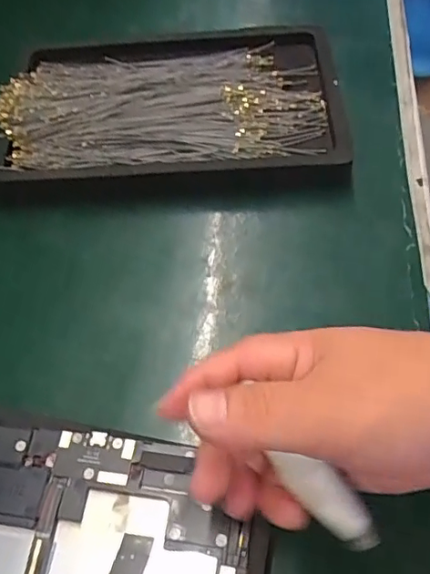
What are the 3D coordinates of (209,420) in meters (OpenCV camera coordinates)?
(-0.002, 0.044, 0.178)

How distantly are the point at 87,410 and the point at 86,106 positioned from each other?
0.755 ft

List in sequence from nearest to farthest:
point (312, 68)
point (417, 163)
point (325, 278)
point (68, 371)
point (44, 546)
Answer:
point (44, 546)
point (68, 371)
point (325, 278)
point (417, 163)
point (312, 68)

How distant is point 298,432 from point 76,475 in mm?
123

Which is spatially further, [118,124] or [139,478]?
[118,124]

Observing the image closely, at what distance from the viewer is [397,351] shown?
19.5 centimetres

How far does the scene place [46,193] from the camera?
36.9 centimetres

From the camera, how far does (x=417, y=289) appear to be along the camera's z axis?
324 millimetres

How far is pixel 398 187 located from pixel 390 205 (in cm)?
1.7

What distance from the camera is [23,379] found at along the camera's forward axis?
302 millimetres

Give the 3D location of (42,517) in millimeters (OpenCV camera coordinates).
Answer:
(-76, 102, 239)

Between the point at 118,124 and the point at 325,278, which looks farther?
the point at 118,124

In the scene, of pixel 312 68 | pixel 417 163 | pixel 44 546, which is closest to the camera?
pixel 44 546

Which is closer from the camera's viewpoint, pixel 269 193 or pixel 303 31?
pixel 269 193

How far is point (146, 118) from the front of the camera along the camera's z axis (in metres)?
0.387

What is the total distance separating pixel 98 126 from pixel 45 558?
280 millimetres

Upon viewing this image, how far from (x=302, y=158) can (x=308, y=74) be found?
0.355ft

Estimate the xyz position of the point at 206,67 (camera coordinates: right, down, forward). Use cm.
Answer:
(-0.7, -17.1, 41.8)

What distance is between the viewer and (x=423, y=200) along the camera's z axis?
1.190 ft

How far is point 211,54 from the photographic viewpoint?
0.435 metres

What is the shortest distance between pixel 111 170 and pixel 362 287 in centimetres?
18.1

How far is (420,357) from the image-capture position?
0.629ft

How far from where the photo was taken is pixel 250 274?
339 mm
